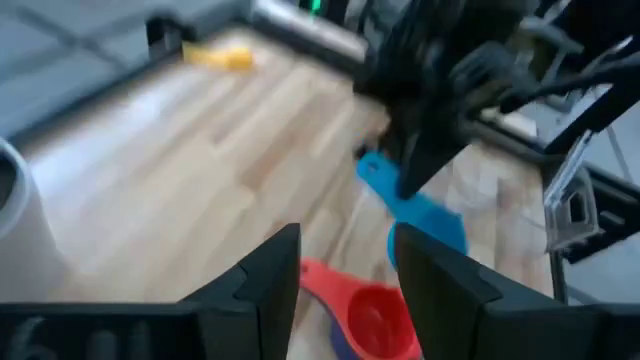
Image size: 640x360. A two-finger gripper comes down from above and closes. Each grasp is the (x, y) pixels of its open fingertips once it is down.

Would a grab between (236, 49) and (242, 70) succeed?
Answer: Yes

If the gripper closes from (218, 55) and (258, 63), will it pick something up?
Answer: Yes

